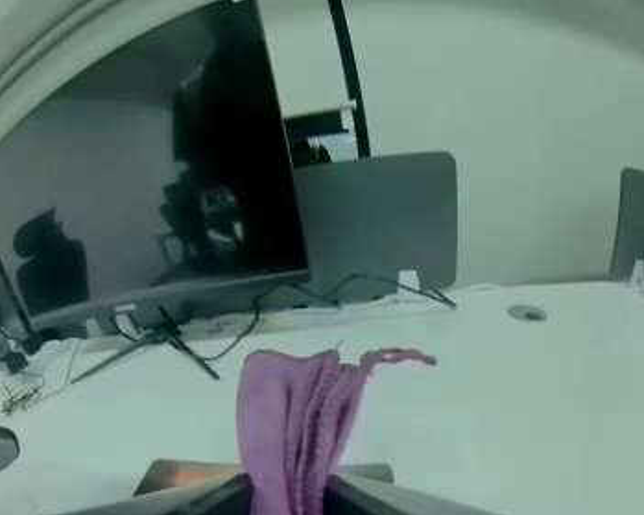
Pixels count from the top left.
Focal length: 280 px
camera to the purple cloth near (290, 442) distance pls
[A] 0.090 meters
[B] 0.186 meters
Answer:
[A]
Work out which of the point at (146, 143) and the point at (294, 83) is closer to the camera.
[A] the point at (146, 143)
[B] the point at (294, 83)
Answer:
[A]
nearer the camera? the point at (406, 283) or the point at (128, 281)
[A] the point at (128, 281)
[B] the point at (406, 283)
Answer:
[A]
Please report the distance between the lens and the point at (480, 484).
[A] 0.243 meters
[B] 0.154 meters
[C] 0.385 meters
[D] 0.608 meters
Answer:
[B]
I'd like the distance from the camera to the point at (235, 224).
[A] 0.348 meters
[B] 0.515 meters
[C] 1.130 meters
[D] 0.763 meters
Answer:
[A]
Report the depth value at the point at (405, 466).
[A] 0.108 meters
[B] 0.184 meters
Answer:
[B]
